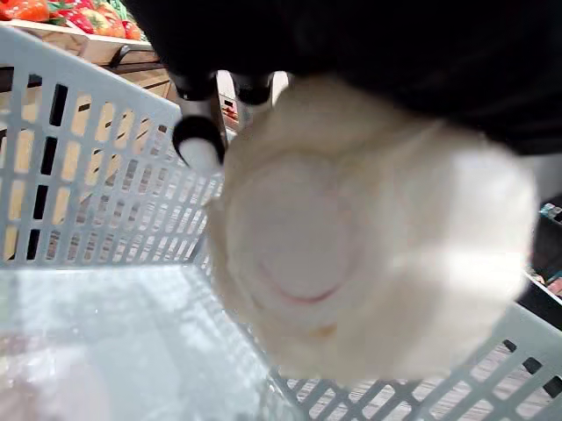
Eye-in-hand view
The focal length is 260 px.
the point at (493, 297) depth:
63 mm
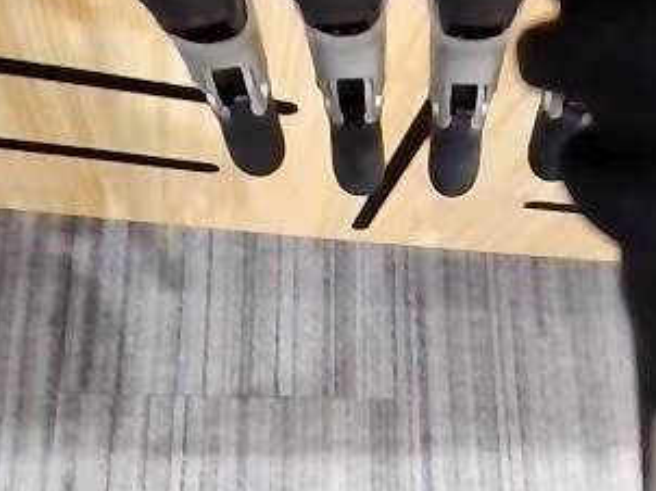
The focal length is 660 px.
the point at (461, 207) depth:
560 mm
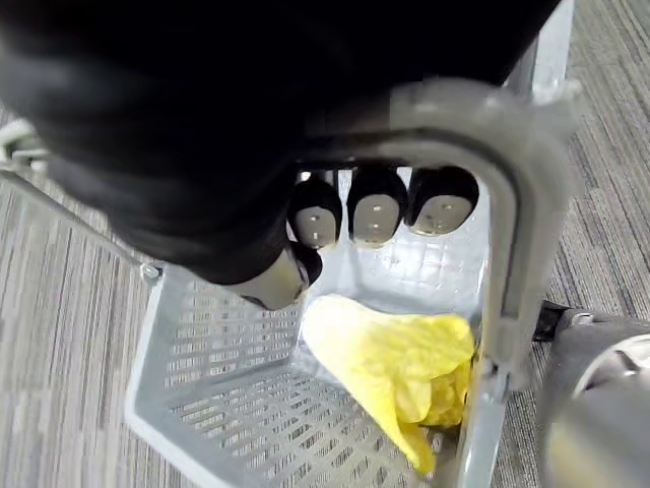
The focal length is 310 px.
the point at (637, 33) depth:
519 mm
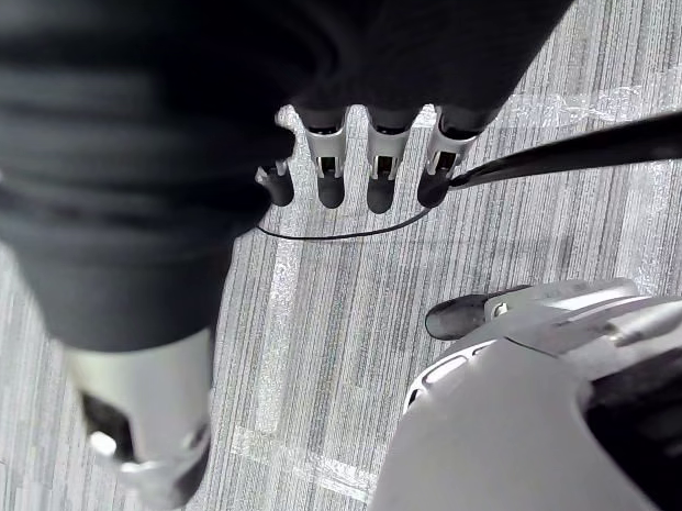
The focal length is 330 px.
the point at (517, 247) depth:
579 mm
